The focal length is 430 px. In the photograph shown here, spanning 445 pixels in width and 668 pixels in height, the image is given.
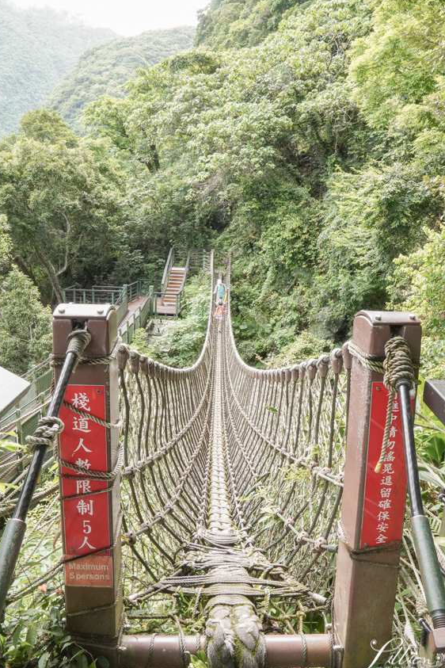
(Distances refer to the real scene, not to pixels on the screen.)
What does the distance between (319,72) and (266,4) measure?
6.19 m

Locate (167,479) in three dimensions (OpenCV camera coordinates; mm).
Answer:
(-264, 697, 2061)

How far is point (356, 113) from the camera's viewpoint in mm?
7862

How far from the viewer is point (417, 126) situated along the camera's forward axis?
15.7 ft

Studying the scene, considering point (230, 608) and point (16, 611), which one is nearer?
point (16, 611)

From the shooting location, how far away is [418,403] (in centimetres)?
154

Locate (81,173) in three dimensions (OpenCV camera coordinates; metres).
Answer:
(-3.12, -3.54, 9.61)

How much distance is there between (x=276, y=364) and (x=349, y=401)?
611 centimetres

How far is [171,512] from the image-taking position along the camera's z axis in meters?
1.55

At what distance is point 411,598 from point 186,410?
1.73 metres

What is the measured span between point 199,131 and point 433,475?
9.03m

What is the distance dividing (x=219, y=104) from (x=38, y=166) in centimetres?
401

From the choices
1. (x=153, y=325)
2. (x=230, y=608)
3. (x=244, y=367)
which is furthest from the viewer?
(x=153, y=325)

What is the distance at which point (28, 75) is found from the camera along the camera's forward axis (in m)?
32.3

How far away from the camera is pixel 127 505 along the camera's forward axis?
4.58 ft

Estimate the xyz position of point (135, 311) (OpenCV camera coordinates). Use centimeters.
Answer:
(-208, -54, 1031)

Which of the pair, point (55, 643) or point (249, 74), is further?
point (249, 74)

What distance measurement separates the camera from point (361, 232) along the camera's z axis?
241 inches

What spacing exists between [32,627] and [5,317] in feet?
25.8

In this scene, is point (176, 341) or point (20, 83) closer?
point (176, 341)

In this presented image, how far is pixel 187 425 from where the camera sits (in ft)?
7.87

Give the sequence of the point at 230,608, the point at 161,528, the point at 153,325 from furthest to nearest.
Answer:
the point at 153,325, the point at 161,528, the point at 230,608

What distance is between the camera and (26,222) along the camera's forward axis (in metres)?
9.51
